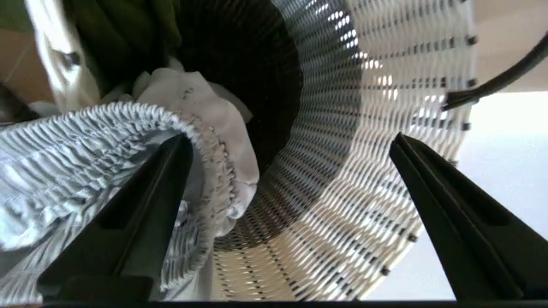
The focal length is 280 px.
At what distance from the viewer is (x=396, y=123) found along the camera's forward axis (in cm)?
35.2

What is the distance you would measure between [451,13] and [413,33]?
0.045 m

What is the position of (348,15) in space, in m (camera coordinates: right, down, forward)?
(0.106, -0.191, 0.381)

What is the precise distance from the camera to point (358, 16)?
0.369 meters

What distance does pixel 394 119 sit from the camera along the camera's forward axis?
0.356 meters

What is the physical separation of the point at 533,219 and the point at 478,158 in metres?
0.161

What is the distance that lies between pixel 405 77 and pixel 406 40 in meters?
0.043

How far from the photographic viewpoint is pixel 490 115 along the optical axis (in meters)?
0.642

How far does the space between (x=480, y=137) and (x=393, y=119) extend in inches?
17.24

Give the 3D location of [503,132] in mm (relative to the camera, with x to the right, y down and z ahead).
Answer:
(514, -48, 608)

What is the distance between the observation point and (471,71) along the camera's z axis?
27.5 cm

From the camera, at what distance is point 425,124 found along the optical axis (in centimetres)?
32.0

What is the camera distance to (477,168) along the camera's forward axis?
625 millimetres

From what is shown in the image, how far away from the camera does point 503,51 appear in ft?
1.814

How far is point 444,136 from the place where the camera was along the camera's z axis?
0.298 meters

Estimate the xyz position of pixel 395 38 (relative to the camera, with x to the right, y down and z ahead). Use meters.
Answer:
(0.152, -0.142, 0.340)

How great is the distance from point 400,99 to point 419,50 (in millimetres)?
61

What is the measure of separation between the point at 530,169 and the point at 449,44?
1.461 ft
